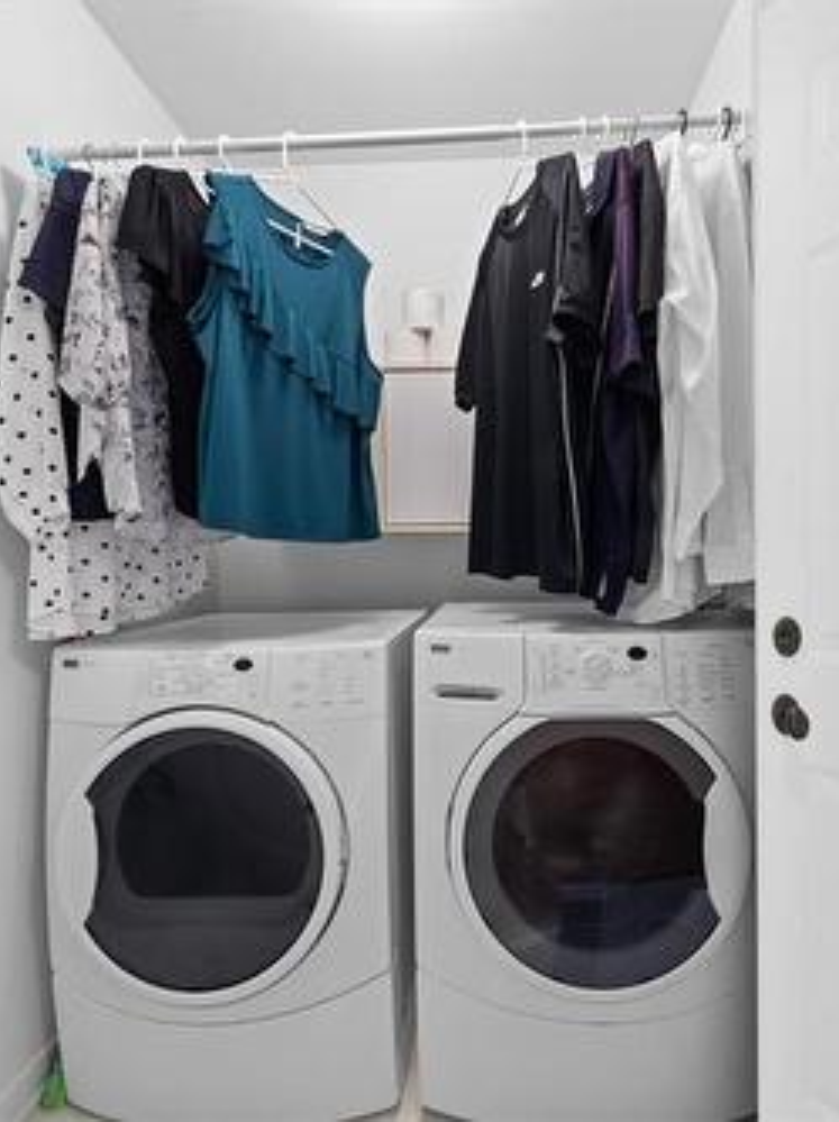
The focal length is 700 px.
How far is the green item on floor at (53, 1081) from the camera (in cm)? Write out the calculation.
Opposite edges: (53, 1052), (53, 1111)
Real size ≈ 11.9 cm
Size in the image = 1111 - 1052 = 59 px
Distance from the camera = focal length × real size / size in the image = 700 × 11.9 / 59 = 141.2 cm
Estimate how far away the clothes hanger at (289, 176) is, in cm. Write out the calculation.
Opposite edges: (285, 132), (321, 252)
Real size ≈ 28.9 cm
Size in the image = √((321 - 285)² + (252 - 132)²) = 125 px
Distance from the camera = focal length × real size / size in the image = 700 × 28.9 / 125 = 161.8 cm
